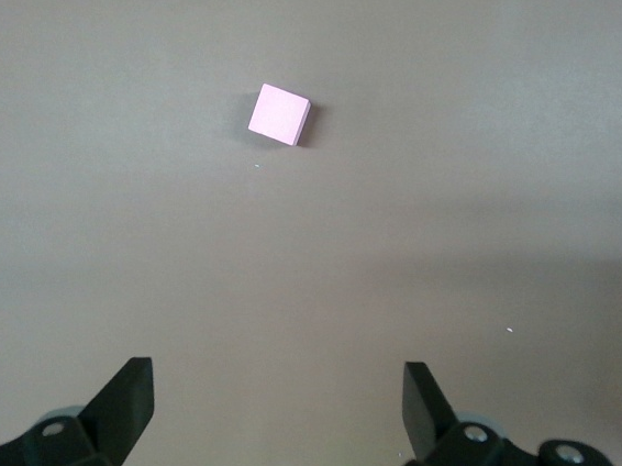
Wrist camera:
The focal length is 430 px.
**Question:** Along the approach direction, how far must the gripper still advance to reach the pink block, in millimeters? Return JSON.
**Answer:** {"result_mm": 379}

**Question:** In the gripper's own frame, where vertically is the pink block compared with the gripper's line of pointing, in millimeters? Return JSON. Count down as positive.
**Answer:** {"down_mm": -165}

